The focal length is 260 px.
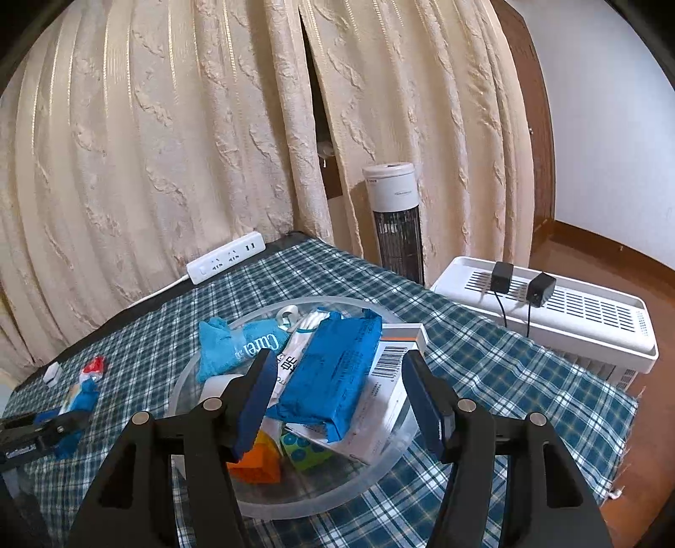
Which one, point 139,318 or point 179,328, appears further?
point 139,318

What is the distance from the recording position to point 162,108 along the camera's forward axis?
35.1cm

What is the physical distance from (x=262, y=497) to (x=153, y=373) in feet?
0.800

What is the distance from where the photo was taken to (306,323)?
0.698 ft

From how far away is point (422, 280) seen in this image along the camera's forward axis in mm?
702

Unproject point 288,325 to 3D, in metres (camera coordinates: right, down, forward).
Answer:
(-0.046, 0.038, 0.241)

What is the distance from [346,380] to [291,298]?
0.238 metres

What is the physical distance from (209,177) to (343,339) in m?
0.487

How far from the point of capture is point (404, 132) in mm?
543

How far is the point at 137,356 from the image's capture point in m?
0.315

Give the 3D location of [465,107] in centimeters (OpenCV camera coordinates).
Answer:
(42.9, -59.8, 64.6)

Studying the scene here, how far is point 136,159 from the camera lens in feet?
1.207

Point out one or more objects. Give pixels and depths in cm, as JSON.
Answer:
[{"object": "orange block", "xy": [255, 462], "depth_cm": 13.3}, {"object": "tower fan", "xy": [395, 219], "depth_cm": 58.4}, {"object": "white power strip", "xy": [228, 256], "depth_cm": 53.2}, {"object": "teal pouch", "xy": [236, 344], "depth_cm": 22.2}, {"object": "dark blue pack", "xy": [333, 375], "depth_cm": 14.3}, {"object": "low white appliance", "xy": [549, 304], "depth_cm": 38.0}]

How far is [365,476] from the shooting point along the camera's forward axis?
0.113 m

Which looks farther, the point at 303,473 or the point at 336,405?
the point at 303,473

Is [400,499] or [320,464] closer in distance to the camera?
[400,499]

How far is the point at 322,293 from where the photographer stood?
354mm

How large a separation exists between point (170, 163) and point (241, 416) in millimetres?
550
